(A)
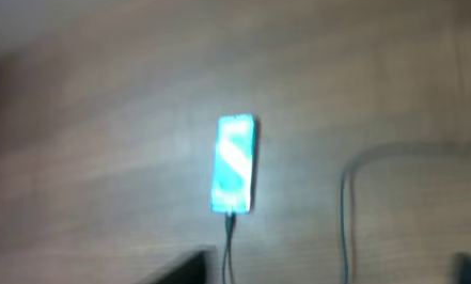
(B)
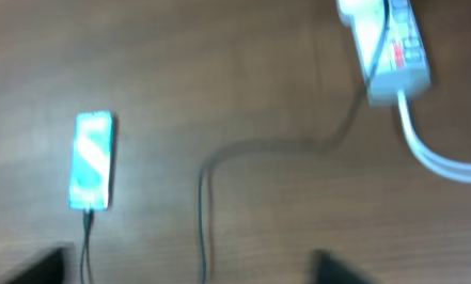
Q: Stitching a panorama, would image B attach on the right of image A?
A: yes
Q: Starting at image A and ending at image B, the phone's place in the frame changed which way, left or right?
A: left
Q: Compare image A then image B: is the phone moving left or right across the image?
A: left
